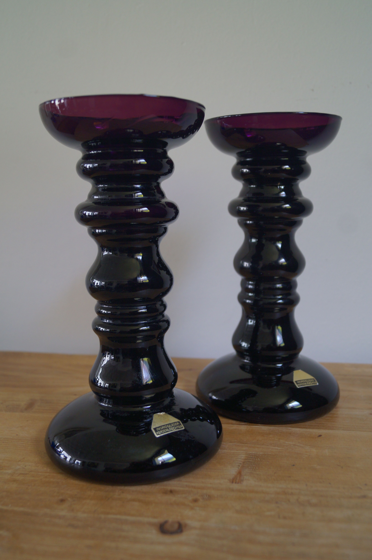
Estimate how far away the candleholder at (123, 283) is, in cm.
37.5
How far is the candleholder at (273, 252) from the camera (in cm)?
45.8
